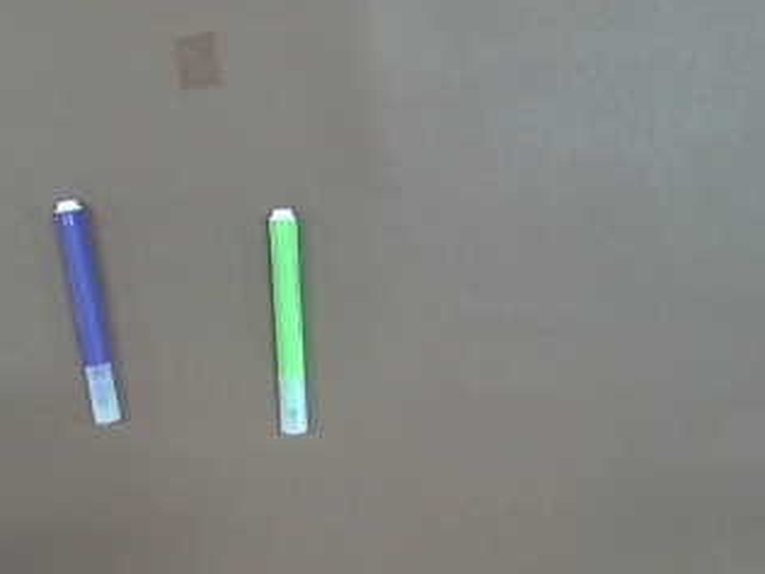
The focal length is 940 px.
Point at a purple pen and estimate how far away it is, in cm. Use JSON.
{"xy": [68, 214], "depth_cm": 54.3}
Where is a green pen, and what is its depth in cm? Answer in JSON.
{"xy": [279, 226], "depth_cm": 54.5}
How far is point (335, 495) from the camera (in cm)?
57.3
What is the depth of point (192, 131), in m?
0.54
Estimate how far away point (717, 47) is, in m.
0.54
